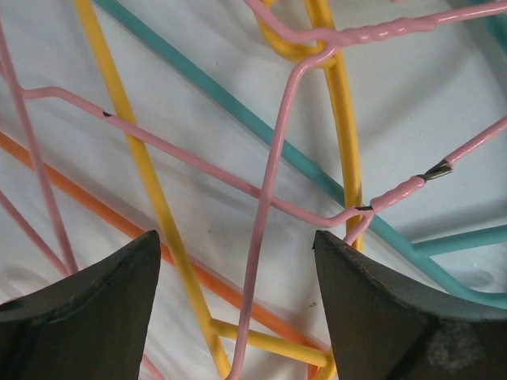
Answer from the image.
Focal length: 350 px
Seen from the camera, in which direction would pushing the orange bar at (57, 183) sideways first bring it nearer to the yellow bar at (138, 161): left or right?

Right

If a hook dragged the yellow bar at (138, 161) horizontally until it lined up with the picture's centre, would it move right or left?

Right

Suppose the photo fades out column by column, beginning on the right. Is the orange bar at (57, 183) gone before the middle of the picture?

No

